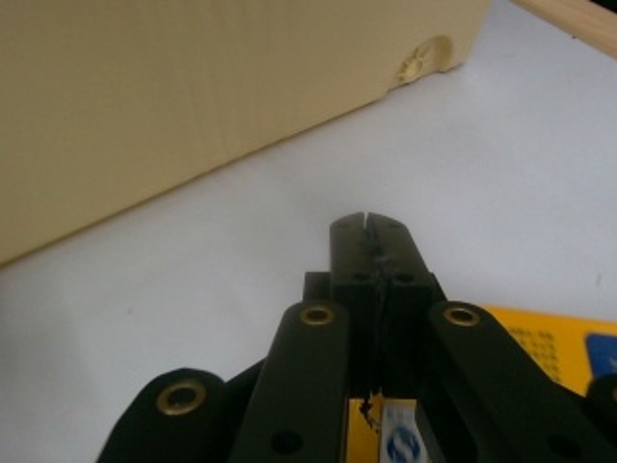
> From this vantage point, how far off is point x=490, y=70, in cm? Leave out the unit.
26.0
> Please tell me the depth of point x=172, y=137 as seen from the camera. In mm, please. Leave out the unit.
176
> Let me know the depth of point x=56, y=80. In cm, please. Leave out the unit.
13.2
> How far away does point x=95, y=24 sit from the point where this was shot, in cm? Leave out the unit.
12.6
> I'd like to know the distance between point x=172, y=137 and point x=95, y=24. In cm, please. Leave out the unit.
5.5
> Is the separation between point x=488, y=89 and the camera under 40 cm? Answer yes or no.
yes
